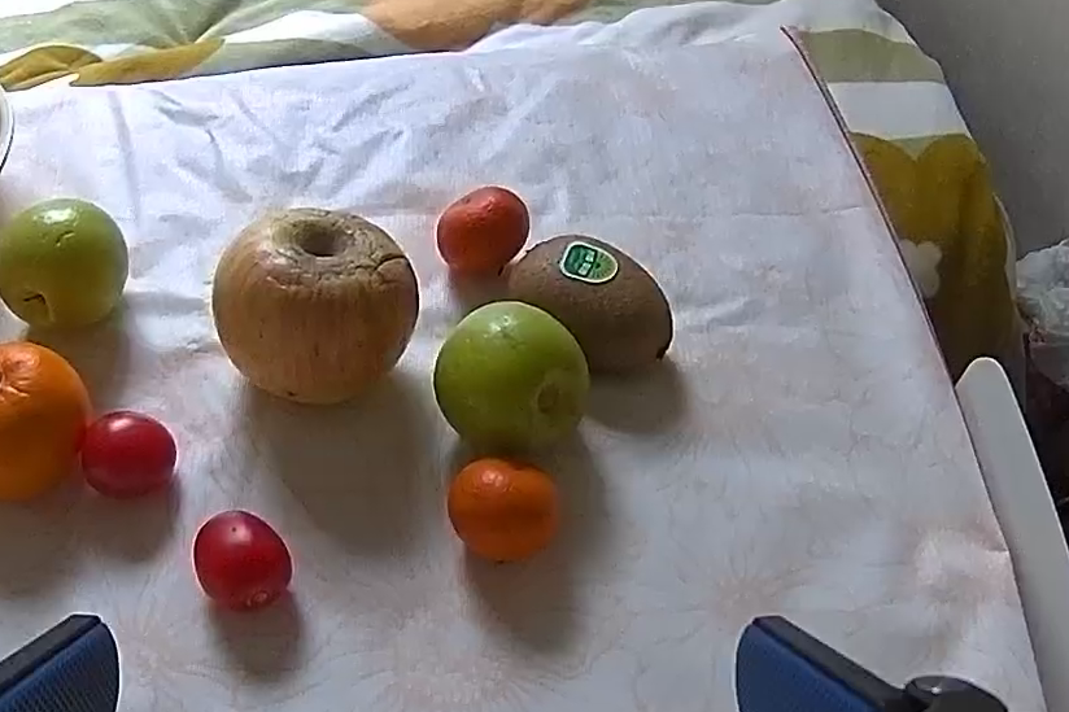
From the camera's view, is the claim 'the red fruit near (238, 557) is not right of the kiwi' mistaken?
A. no B. yes
A
Consider two statements: the kiwi is to the right of the red fruit near (238, 557), and the kiwi is to the left of the red fruit near (238, 557). Which statement holds, the second claim or the first claim?
A. the second claim B. the first claim
B
If the photo were a map with north at the top, would the kiwi be north of the red fruit near (238, 557)?
A. yes B. no
A
